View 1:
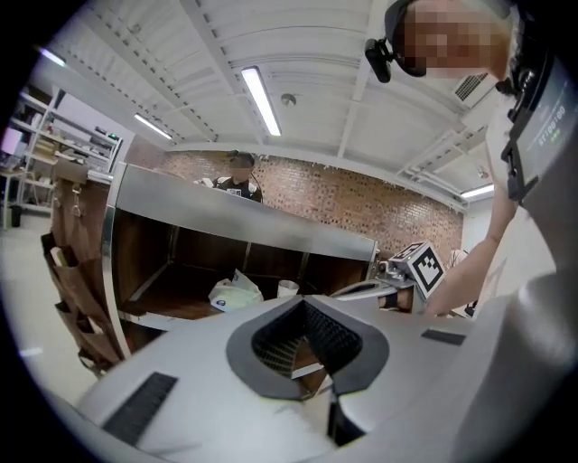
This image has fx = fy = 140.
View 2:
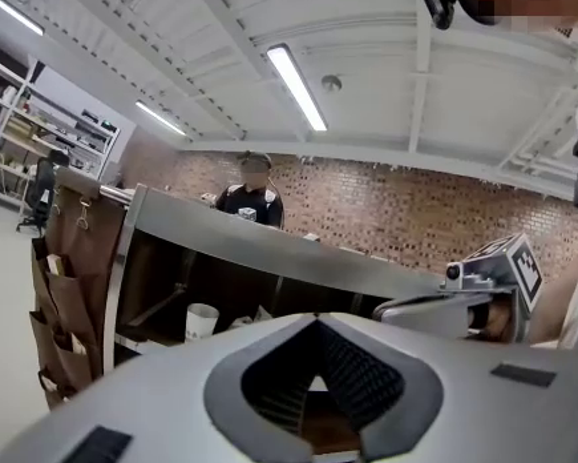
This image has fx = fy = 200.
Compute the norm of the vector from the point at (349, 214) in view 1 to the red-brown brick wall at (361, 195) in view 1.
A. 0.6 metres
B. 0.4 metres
B. 0.4 metres
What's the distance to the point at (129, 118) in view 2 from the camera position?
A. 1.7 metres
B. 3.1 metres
B. 3.1 metres
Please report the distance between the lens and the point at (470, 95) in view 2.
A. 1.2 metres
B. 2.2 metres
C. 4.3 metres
A. 1.2 metres
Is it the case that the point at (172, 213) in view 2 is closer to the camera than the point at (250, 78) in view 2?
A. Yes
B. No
A. Yes
